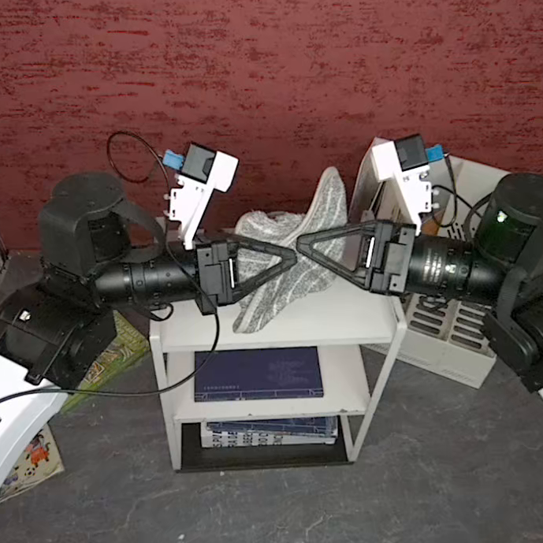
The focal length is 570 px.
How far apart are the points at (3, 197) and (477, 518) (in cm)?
104.6
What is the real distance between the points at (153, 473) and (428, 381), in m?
0.516
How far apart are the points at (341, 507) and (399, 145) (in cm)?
58.9
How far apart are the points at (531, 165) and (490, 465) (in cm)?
57.7
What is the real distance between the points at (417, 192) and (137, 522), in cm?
64.1
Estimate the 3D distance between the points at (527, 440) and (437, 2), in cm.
72.0
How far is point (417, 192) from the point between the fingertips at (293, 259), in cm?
13.1
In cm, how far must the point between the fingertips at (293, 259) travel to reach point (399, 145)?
14.2
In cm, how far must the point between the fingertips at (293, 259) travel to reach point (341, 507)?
50.1
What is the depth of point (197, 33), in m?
0.898
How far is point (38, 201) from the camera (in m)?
1.167
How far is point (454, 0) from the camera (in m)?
0.859
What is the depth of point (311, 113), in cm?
101.2
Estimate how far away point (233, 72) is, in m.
0.948
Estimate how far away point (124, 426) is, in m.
0.976
